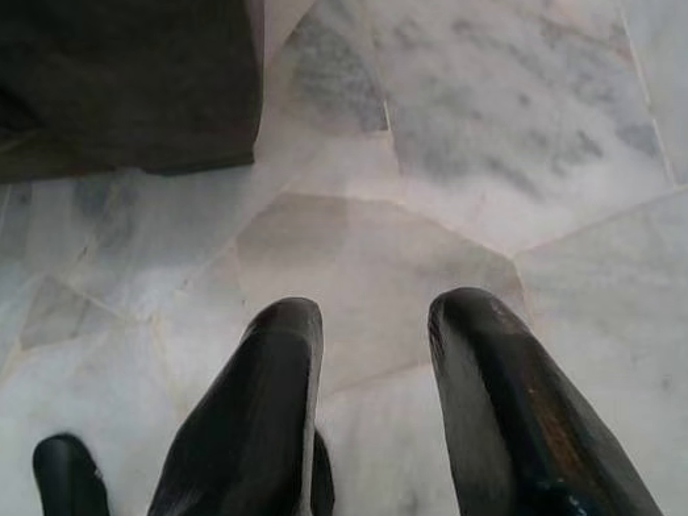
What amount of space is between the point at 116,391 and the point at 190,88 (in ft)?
1.333

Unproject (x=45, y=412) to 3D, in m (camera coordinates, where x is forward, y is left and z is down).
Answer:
(0.647, 0.370, 0.191)

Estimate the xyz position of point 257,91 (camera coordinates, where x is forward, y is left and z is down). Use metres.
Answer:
(0.451, 0.074, -0.141)

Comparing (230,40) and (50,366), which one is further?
(50,366)

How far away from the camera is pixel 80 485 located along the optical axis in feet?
1.970

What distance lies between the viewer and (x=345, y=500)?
620 mm

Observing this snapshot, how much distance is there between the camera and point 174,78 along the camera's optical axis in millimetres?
401

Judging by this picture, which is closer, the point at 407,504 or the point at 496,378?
the point at 496,378

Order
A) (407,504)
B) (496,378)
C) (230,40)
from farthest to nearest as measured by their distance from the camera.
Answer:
(407,504) → (230,40) → (496,378)

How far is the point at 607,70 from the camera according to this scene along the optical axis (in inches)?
27.01

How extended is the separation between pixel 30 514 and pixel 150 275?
1.052 ft

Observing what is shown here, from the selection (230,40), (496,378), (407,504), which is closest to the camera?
(496,378)

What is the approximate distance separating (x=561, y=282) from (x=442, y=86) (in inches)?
11.35

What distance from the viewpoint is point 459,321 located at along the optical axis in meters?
0.087

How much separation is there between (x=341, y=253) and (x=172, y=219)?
219 millimetres

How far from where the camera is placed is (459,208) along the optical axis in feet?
2.178

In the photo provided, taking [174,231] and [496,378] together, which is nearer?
[496,378]

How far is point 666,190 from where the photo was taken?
657mm

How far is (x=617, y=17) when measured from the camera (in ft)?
2.287

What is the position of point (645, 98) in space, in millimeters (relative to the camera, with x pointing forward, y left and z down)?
(677, -380, -202)

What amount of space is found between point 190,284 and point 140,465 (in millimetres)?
225

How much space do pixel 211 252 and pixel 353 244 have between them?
17.8cm

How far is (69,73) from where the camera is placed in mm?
373
